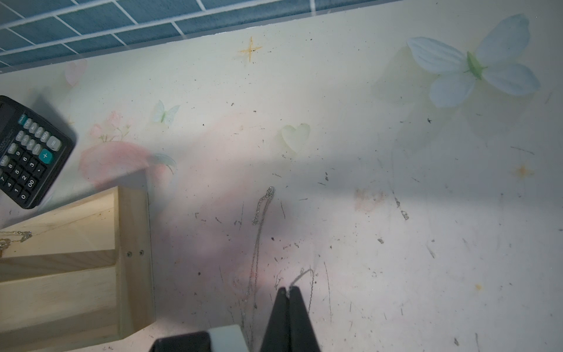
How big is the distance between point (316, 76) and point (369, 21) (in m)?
0.088

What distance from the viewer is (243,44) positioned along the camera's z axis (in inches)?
10.90

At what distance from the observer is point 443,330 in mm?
170

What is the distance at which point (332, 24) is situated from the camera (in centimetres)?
25.1

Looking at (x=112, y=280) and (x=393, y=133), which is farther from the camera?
(x=112, y=280)

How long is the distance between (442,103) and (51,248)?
0.536 m

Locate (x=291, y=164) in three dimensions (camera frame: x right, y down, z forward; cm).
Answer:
(0.8, -1.9, 22.9)

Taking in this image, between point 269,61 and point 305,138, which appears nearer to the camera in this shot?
point 305,138

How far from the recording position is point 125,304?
0.687 feet

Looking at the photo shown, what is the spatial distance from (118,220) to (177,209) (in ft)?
0.196

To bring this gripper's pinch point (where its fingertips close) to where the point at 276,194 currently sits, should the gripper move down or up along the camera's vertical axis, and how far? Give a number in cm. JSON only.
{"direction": "up", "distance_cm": 3.7}

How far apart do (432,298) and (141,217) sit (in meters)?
0.327

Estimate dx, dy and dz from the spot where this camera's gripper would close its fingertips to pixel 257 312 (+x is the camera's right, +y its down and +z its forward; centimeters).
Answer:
(-2.8, 7.7, 11.3)

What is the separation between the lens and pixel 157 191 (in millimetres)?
265

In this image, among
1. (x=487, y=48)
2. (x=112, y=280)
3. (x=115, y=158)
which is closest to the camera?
(x=487, y=48)

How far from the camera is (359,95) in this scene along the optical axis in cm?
22.6

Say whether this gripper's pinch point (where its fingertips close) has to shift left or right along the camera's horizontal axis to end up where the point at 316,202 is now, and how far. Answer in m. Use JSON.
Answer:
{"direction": "right", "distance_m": 0.035}

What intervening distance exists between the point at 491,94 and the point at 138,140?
1.405ft

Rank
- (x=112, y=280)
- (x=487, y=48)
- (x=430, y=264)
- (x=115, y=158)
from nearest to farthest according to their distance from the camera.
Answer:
(x=430, y=264), (x=487, y=48), (x=112, y=280), (x=115, y=158)

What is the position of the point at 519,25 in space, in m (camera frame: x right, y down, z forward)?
(0.239, -0.150, 0.201)

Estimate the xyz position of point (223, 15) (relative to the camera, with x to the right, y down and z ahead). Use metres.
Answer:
(-0.091, -0.234, 0.296)

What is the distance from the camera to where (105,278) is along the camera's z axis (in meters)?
0.257

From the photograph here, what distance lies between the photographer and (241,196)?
0.774 feet

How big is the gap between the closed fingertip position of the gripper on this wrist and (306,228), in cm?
11.9

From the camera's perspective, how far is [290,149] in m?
0.233

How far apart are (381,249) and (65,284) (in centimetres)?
41.0

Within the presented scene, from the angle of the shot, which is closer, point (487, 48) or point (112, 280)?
point (487, 48)
